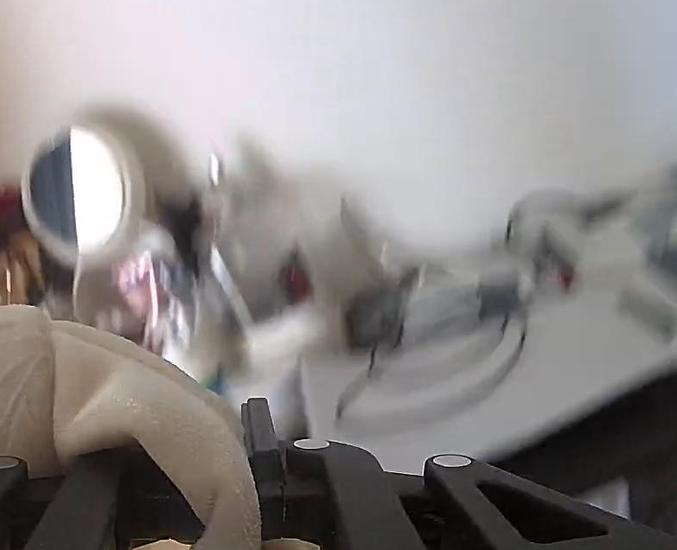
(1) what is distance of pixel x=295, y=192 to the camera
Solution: 101.6 centimetres.
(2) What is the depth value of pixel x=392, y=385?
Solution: 71.1 centimetres.
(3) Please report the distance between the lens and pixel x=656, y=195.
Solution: 95.2 centimetres.
